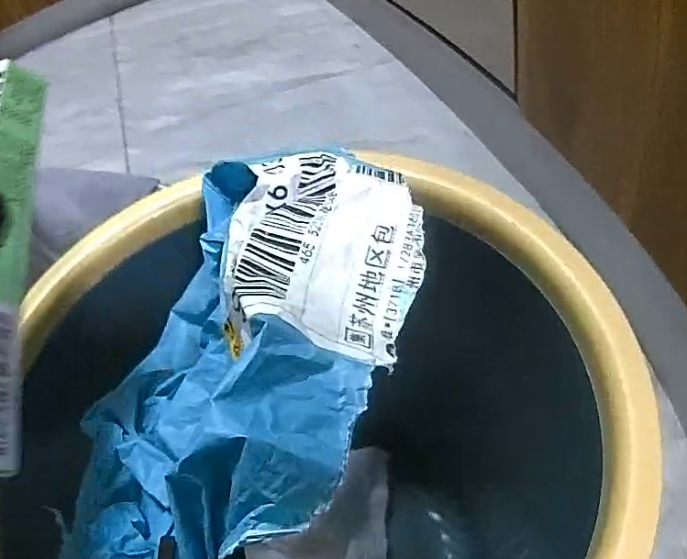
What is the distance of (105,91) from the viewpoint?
97.0 centimetres

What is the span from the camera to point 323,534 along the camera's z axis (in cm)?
34.6

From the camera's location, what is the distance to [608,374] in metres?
0.176

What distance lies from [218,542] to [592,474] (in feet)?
0.442

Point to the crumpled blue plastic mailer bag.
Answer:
(203, 441)

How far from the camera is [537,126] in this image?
1.754ft

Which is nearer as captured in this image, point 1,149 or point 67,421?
point 1,149

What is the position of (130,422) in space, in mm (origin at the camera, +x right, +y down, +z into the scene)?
(-50, 33, 123)

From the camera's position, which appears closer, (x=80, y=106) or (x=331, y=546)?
(x=331, y=546)

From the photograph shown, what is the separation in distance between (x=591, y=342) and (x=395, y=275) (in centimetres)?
10.0

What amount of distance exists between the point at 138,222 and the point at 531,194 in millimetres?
490

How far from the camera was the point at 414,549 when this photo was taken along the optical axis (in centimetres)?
35.8

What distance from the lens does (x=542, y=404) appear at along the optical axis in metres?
0.229

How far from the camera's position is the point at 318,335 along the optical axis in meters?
0.116

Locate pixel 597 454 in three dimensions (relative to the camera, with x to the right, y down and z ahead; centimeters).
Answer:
(8.9, 5.2, 17.2)

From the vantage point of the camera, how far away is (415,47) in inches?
30.56

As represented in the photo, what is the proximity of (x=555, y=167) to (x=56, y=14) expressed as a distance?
1.284 m
